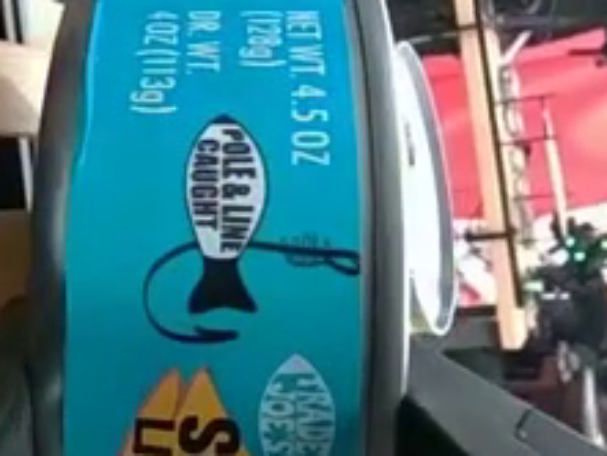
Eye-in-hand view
Operator: I'm trying to figure out how much farther back the spot at 525,251 is than the spot at 188,380. Any idea? (in mm) Answer in a sentence.
Robot: The additional distance from the camera to the spot at 525,251, beyond the spot at 188,380, is 2867 mm.
Operator: The spot at 221,292 is how far from the camera? (in mm) Answer in a sentence.
Robot: In camera coordinates, the spot at 221,292 has a depth of 81 mm.
Operator: Give me the range from the camera to the spot at 48,427. (in mm) Answer in a sentence.
Robot: From the look of it, the spot at 48,427 is 82 mm from the camera.
Operator: From the viewpoint of this shot, is the teal-labelled can at pixel 215,336 under 50 mm away? (Y/N)
Robot: N.
Operator: I'd like the distance from the camera to the spot at 92,20. (in mm) Answer in a sentence.
Robot: Measured from the camera, the spot at 92,20 is 88 mm away.
Operator: At what distance from the camera does the spot at 479,45 appear? (in mm) Answer in a sentence.
Robot: The camera sees the spot at 479,45 at a depth of 2881 mm.
Operator: Depth of the spot at 460,418 from the viewer? (in mm) Answer in a sentence.
Robot: The spot at 460,418 appears at a camera distance of 78 mm.
